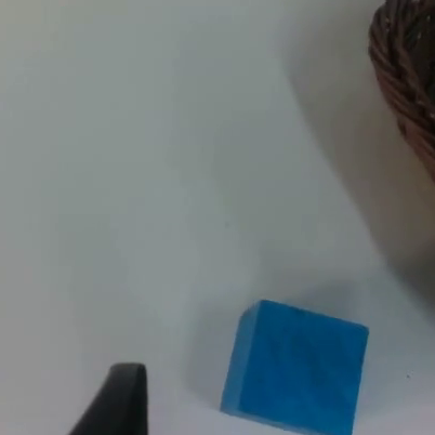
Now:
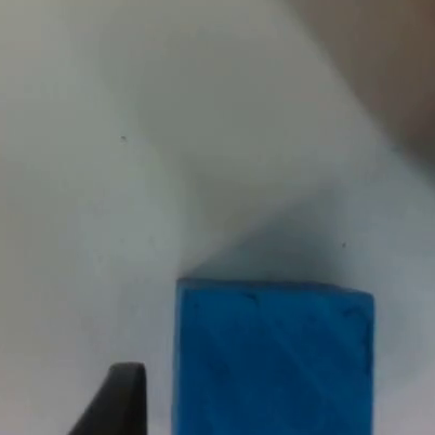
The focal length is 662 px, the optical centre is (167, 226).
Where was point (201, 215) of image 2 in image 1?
[263, 279]
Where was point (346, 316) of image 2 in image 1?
[351, 335]
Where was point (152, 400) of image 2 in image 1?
[209, 388]
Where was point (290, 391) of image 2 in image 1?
[312, 370]
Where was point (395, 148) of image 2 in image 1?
[389, 268]
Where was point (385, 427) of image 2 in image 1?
out of view
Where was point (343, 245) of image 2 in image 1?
[348, 318]
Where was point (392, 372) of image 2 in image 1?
[367, 407]
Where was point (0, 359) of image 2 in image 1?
[119, 337]
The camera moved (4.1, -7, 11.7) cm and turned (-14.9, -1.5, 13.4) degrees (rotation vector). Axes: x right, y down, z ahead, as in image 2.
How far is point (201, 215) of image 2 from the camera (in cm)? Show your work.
Same point in image 1: (263, 279)
Lens distortion: small
With the camera's turn undone = (263, 279) rotated by (14.9, 1.5, -13.4) degrees = (272, 80)
Shift in y = 80 - 215 = -135 px
Pixels from centre = 80 - 226 = -146 px
Depth = (focal length * move down - pixels from centre * move ahead) / shift = (662 * (-7) - (-146) * 11.7) / (-135) = (-4634 - (-1708.2)) / (-135) = -2925.8 / (-135) = 21.7 cm
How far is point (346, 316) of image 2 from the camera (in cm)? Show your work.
Same point in image 1: (351, 335)
Lens distortion: small
With the camera's turn undone = (351, 335) rotated by (14.9, 1.5, -13.4) degrees = (370, 115)
Shift in y = 115 - 316 = -201 px
Pixels from centre = 115 - 226 = -111 px
Depth = (focal length * move down - pixels from centre * move ahead) / shift = (662 * (-7) - (-111) * 11.7) / (-201) = (-4634 - (-1298.7)) / (-201) = -3335.3 / (-201) = 16.6 cm
